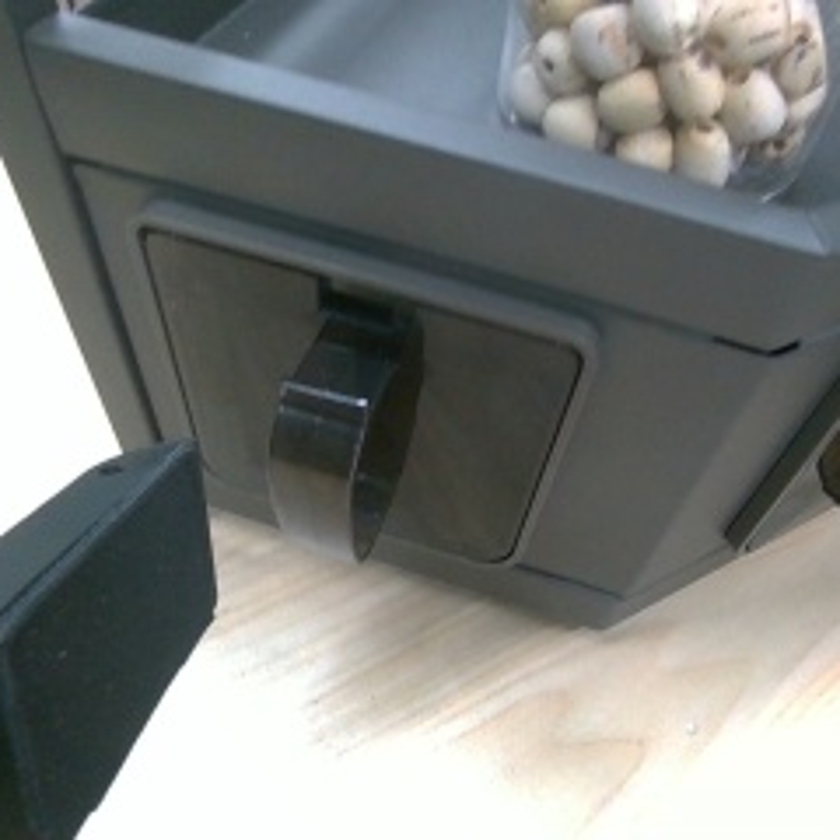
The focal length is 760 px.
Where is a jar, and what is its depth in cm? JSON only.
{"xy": [687, 85], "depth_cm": 12.2}
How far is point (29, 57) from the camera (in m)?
0.115
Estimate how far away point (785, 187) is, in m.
0.146
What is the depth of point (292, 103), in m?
0.110
